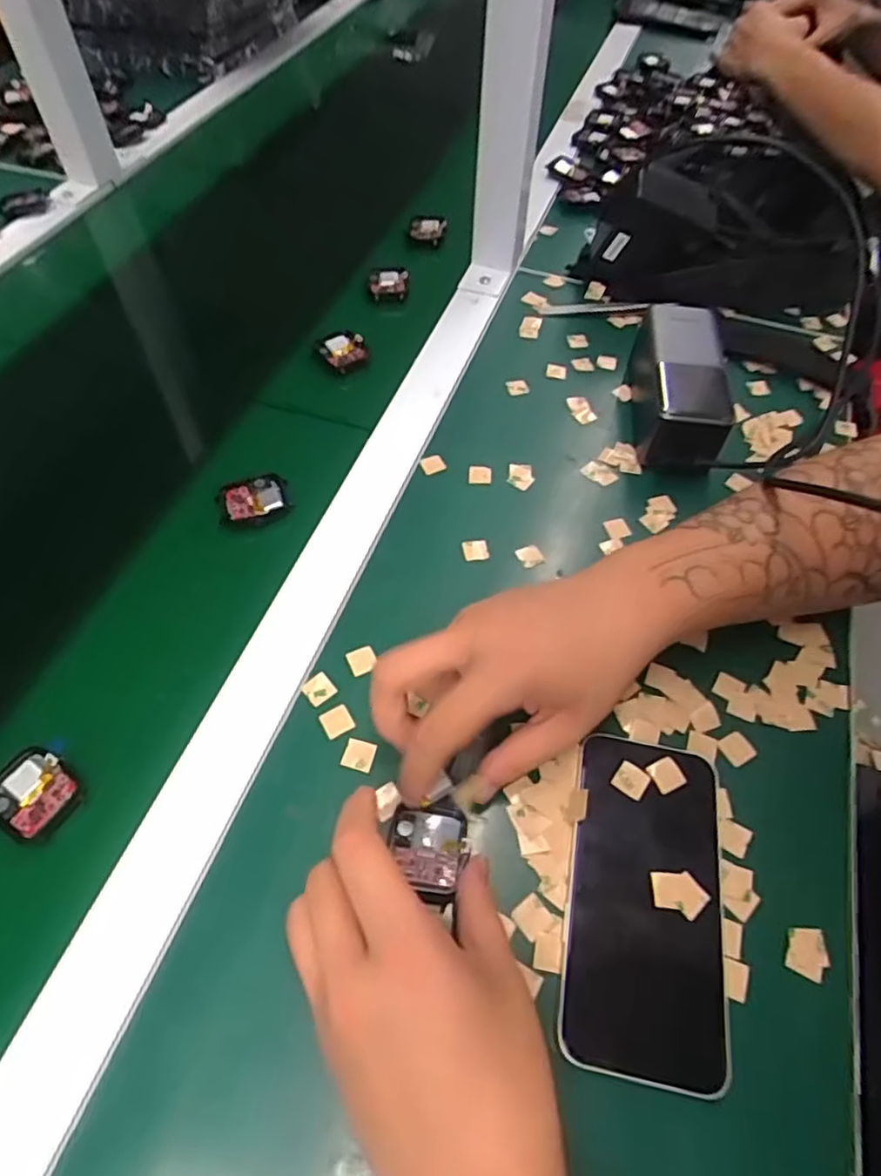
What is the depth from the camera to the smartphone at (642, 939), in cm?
30.3
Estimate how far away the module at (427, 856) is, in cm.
30.5
